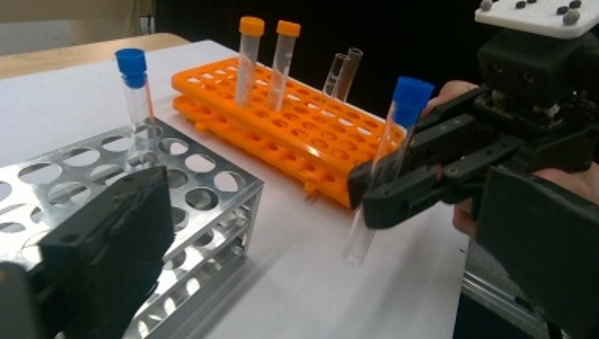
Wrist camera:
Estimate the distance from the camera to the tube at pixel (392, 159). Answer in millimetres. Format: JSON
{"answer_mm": 176}

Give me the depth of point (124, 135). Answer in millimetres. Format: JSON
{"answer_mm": 216}

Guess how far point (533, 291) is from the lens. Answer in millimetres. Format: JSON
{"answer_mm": 73}

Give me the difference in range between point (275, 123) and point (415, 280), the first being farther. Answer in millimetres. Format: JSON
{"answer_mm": 58}

